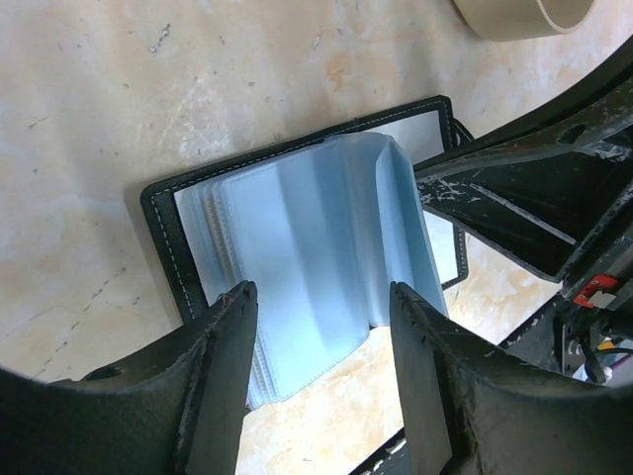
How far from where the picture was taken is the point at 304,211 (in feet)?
0.543

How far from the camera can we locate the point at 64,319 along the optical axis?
0.136 metres

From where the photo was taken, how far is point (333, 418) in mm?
221

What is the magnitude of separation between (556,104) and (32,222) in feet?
0.608

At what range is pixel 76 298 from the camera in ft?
0.449

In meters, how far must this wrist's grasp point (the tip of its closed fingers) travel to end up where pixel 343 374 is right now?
0.087

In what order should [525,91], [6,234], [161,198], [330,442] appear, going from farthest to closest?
[525,91] > [330,442] > [161,198] > [6,234]

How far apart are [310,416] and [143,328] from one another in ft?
0.326

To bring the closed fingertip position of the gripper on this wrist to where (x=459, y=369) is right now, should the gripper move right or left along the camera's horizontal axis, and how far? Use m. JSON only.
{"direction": "right", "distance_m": 0.023}

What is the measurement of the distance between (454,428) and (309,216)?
0.342ft

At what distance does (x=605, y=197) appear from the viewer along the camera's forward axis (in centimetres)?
15.1

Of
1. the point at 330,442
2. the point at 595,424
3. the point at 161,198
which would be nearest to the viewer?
the point at 595,424

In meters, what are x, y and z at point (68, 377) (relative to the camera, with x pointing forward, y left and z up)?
(0.140, 0.081, -0.046)

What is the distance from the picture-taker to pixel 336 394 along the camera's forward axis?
21.9 centimetres

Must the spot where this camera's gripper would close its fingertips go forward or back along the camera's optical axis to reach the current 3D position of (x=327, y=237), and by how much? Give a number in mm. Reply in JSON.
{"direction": "forward", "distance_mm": 21}

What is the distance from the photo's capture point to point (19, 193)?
123 mm

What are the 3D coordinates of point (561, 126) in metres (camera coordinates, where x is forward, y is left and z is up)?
(0.149, -0.087, 0.040)

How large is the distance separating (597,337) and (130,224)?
420 mm

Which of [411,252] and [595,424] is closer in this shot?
[595,424]

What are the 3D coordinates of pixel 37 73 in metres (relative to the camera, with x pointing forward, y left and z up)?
(0.120, 0.079, 0.046)

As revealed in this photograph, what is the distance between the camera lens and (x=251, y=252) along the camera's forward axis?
0.518 feet

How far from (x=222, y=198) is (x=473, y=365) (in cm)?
10.1

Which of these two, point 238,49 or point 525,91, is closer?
point 238,49

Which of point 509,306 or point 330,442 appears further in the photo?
point 509,306

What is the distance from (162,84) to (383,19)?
0.105 m

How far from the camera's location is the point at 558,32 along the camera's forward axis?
19.5 centimetres

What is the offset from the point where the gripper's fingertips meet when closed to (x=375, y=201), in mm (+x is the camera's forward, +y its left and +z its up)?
(5, -19, 32)
